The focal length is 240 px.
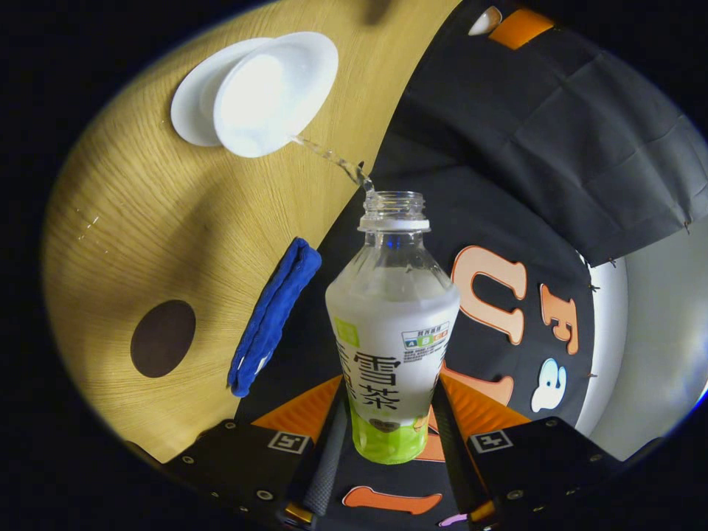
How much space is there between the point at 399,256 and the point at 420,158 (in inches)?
34.02

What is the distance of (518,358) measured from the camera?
53.6 cm

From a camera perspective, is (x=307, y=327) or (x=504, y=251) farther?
(x=504, y=251)

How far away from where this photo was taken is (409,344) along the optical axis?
0.076m

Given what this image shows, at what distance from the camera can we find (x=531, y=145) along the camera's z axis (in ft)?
1.833

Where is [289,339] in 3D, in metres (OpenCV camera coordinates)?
(-0.155, 0.193, 0.513)

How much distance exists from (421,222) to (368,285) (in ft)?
0.108

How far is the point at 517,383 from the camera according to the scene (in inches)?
19.51

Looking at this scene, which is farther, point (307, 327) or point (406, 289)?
point (307, 327)

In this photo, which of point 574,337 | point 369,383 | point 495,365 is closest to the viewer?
point 369,383

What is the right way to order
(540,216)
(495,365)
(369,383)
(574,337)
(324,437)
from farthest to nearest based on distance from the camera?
(540,216) > (574,337) > (495,365) > (369,383) > (324,437)

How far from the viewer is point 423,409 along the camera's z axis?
0.317ft

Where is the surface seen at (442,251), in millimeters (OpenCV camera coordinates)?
(256, -49, 649)

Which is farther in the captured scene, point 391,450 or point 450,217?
point 450,217

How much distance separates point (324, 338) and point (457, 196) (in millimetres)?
689

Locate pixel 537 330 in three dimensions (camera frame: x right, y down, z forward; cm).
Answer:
(61.7, 25.4, 59.7)

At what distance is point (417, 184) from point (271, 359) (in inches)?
29.20

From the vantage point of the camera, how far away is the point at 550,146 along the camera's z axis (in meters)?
0.558

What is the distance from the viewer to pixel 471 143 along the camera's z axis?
65.6 centimetres

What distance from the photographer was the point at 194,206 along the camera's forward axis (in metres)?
0.111

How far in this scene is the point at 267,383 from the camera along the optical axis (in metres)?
0.464

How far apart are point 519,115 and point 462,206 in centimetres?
53.5

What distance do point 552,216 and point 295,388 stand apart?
123.3cm
